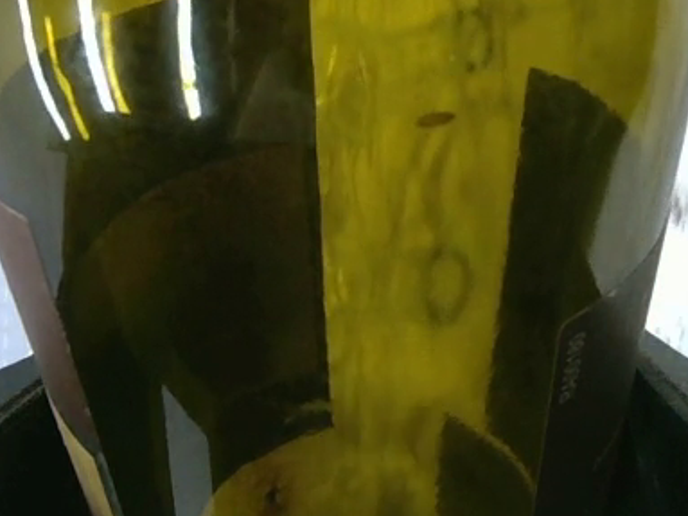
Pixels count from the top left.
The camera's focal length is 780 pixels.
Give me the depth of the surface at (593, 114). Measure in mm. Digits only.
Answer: 61
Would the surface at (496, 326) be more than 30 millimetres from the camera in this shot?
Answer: yes
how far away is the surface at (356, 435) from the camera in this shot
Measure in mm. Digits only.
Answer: 68
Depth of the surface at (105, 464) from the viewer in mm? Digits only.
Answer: 76
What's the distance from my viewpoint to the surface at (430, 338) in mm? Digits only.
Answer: 65
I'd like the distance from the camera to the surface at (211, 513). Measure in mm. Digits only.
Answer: 73
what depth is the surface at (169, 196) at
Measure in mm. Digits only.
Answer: 61
